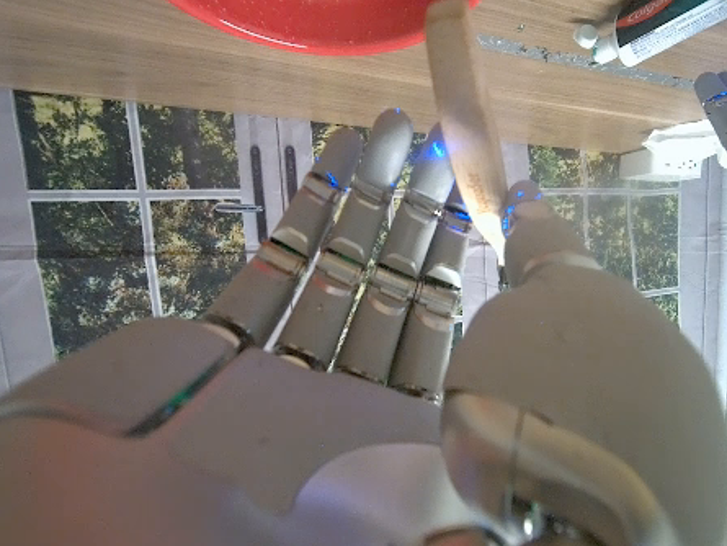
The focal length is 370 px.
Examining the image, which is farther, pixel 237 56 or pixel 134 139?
pixel 134 139

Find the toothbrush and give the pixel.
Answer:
(461, 102)

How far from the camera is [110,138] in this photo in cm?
50.2

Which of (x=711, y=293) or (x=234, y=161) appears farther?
(x=711, y=293)

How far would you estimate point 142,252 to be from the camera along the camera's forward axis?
20.37 inches

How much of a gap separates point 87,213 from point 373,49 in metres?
0.444

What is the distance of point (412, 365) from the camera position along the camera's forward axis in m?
0.112

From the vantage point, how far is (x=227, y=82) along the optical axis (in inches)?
16.77

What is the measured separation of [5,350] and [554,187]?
2.708 ft

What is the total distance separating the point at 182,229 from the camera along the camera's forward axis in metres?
0.524

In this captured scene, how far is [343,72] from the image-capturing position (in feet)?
1.282

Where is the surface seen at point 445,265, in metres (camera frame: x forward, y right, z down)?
(0.125, 0.029, -0.002)

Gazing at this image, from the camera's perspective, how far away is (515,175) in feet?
2.018

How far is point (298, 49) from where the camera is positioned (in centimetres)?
23.2

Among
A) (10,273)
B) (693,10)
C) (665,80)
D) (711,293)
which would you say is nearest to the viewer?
(693,10)

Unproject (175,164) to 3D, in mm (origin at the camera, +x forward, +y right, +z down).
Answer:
(519, -240, -130)

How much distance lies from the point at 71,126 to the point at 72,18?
21.1 cm

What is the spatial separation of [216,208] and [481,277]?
41.7cm
